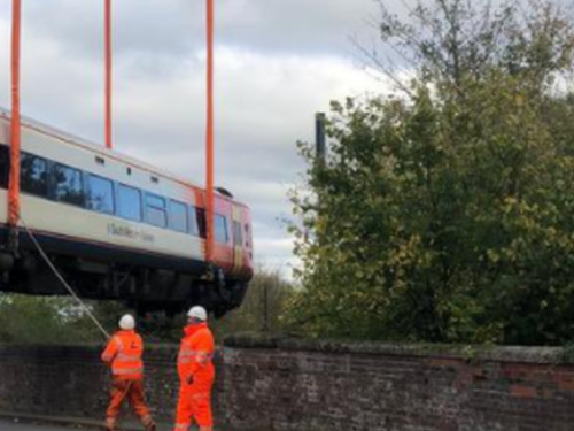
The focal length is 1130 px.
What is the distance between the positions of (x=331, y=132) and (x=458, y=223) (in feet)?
8.07

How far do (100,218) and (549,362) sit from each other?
9211mm

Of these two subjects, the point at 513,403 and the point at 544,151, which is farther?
the point at 544,151

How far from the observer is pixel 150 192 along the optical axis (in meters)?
21.8

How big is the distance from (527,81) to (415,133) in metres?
3.93

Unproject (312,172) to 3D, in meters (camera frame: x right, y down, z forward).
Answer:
(0.37, -0.62, 16.51)

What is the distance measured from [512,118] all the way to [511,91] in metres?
0.94

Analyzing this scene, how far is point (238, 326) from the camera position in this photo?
97.6ft

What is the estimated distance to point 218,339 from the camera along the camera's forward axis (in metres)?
21.2

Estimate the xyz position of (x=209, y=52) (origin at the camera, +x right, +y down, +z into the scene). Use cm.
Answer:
(-157, -331, 2273)

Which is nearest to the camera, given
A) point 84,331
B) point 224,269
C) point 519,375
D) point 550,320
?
point 519,375

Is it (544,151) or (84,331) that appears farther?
(84,331)

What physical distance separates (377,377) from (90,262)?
7086 mm

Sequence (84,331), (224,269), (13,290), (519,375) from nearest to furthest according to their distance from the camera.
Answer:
(519,375)
(13,290)
(224,269)
(84,331)

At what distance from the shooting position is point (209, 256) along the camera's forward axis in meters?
25.0

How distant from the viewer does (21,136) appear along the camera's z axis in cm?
1663

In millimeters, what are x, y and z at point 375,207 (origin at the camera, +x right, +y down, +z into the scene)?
(1197, -112, 15467)

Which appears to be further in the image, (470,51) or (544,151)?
(470,51)

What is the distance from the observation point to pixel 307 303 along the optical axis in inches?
678

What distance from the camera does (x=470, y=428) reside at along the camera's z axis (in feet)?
42.9

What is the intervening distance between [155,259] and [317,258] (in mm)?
6400

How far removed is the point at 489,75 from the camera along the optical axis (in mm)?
17964

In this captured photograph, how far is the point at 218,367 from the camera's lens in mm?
16804
